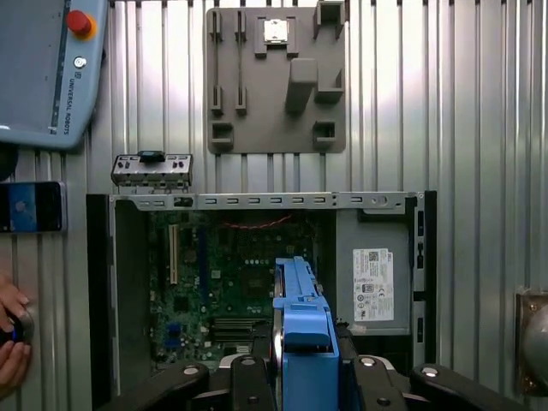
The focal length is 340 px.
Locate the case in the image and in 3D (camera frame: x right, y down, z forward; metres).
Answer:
[258,201], at (-0.016, -0.008, 0.343)

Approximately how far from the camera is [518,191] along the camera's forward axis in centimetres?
51.5

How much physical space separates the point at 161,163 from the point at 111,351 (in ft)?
0.69

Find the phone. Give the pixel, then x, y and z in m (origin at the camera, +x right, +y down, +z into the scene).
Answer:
[30, 206], at (-0.366, -0.004, 0.503)

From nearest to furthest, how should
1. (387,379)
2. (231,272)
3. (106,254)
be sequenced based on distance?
(387,379)
(106,254)
(231,272)

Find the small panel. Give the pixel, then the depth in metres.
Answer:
[152, 168], 0.384 metres

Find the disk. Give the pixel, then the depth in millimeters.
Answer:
[301, 321], 134 millimeters

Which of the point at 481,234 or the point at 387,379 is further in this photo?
the point at 481,234

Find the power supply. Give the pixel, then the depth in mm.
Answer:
[372, 283], 360 mm

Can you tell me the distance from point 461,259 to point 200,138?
17.39 inches

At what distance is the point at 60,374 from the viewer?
20.64 inches

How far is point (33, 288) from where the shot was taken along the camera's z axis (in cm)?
52.0

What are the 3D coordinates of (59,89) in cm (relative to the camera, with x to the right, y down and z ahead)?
(-30.6, -17.2, 47.8)

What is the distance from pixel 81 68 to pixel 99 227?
0.27 m

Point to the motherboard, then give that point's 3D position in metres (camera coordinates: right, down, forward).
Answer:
(215, 283), at (-0.086, 0.110, 0.501)

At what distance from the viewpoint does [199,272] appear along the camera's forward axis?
0.50 meters

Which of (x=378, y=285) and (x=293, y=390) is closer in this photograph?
(x=293, y=390)

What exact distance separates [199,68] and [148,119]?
0.359ft

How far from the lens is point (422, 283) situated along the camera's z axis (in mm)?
350

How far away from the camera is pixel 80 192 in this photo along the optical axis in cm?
51.6

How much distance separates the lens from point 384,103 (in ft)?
1.68

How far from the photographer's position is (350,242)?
0.36 metres

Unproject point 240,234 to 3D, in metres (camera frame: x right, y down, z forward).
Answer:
(-0.049, 0.036, 0.498)
